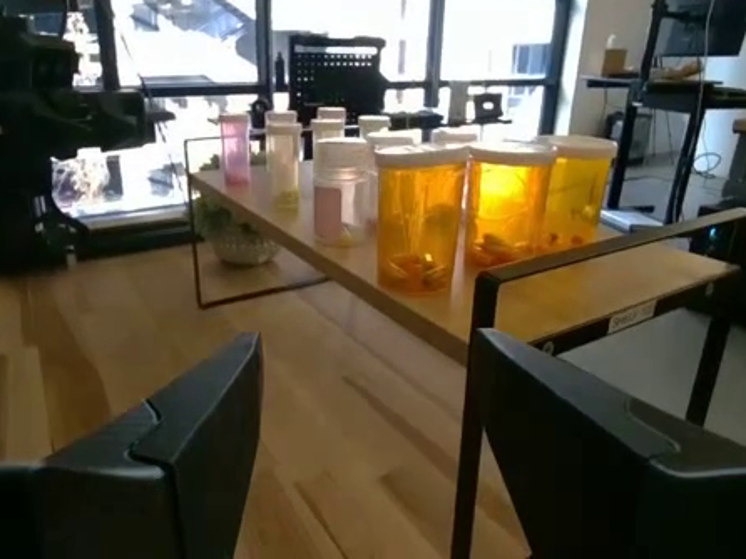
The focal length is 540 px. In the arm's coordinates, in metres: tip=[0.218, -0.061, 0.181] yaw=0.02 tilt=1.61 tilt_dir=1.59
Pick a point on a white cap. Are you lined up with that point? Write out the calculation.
White cap: pixel (420, 156)
Where the gripper would land if it went straight down: below the image
Error right in the image ≈ 0.032 m
Error up in the image ≈ 0.144 m
Image right, in the arm's axes = (cos(yaw), sin(yaw)) = (cos(0.02), sin(0.02)) = (1.000, 0.020)
Image up, in the arm's axes = (-sin(yaw), cos(yaw)) = (-0.020, 1.000)
Move = error right × image right + error up × image up = 0.032 × (1.000, 0.020) + 0.144 × (-0.020, 1.000) = (0.029, 0.145) m
Goal = tip + move = (0.218, -0.061) + (0.029, 0.145) = (0.247, 0.084) m
Length of the move = √(0.029² + 0.145²) = 0.148 m
Lined up (within 0.02 m)? 0.148 ≥ 0.02, so no
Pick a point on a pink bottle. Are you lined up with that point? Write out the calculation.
Pink bottle: pixel (235, 123)
Where the gripper would land if it went straight down: below the image
Error right in the image ≈ -0.095 m
Error up in the image ≈ 0.420 m
Image right, in the arm's axes = (cos(yaw), sin(yaw)) = (cos(0.02), sin(0.02)) = (1.000, 0.020)
Image up, in the arm's axes = (-sin(yaw), cos(yaw)) = (-0.020, 1.000)
Move = error right × image right + error up × image up = -0.095 × (1.000, 0.020) + 0.420 × (-0.020, 1.000) = (-0.103, 0.418) m
Goal = tip + move = (0.218, -0.061) + (-0.103, 0.418) = (0.115, 0.357) m
Length of the move = √((-0.103)² + 0.418²) = 0.431 m
Lined up (within 0.02 m)? 0.431 ≥ 0.02, so no
